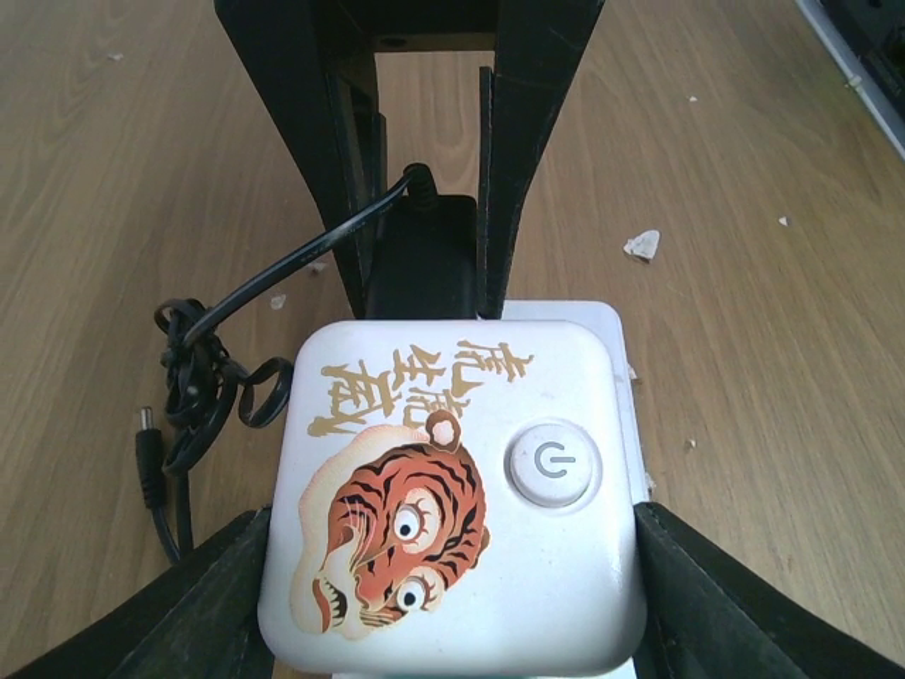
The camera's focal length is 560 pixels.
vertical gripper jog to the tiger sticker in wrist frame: Up: 0.6 inches.
